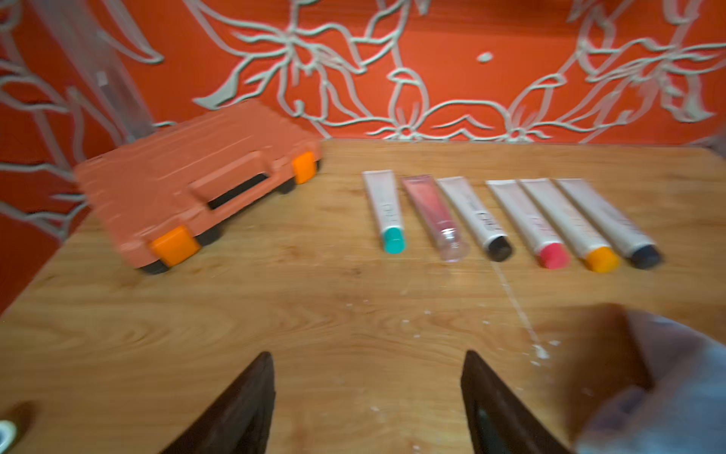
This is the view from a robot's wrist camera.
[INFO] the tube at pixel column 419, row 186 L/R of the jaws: Right.
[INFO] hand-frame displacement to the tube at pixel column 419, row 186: Right 0.089 m; down 0.050 m; forward 0.326 m.
